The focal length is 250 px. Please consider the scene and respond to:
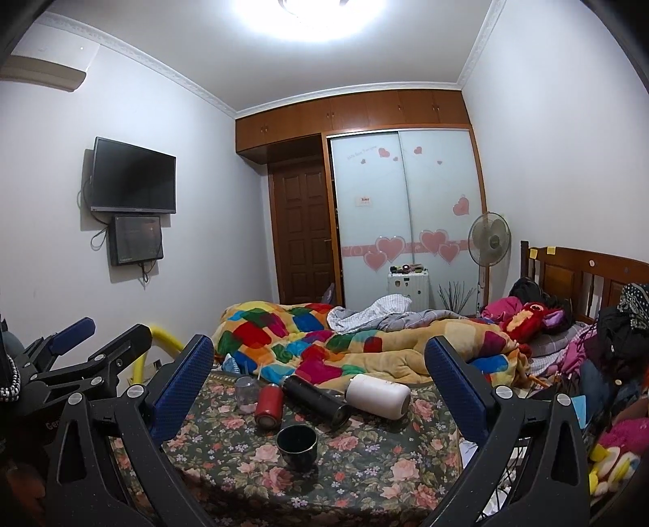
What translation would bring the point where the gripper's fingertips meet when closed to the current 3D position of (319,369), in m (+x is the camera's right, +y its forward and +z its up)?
(0.010, 0.732, -0.332)

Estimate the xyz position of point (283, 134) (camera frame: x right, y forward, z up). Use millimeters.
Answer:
(-348, 2361, 1402)

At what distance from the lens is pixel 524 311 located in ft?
2.80

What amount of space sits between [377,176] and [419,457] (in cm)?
229.2

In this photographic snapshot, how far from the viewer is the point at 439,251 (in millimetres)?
2162

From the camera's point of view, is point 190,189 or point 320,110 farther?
point 320,110

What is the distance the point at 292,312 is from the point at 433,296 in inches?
58.14

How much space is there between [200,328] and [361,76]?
2.72 m

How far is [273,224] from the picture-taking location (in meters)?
3.17

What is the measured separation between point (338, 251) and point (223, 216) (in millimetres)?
1185

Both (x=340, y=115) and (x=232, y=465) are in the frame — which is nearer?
(x=232, y=465)

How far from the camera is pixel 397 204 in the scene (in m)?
2.22

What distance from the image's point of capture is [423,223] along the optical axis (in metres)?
2.18

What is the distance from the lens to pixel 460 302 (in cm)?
211.4

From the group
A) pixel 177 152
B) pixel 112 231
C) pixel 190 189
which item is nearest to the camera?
pixel 112 231

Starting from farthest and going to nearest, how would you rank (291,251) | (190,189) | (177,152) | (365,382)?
(291,251), (190,189), (177,152), (365,382)

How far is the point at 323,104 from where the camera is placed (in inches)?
86.88

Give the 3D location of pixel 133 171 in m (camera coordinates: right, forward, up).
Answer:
(-1.124, 1.151, 0.595)

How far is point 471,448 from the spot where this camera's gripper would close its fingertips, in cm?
50.2

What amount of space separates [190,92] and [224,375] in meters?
2.29

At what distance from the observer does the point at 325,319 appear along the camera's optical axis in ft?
4.40

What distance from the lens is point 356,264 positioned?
2.40m

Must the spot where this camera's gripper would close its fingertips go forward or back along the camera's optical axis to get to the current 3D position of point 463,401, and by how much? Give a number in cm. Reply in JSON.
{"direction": "back", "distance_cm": 4.7}

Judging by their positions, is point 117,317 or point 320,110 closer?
point 117,317

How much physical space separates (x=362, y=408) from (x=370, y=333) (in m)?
0.56

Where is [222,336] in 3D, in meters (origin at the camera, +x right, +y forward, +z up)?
(-0.440, 1.088, -0.319)

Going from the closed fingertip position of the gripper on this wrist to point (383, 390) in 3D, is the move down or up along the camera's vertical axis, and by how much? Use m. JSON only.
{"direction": "down", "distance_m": 0.222}
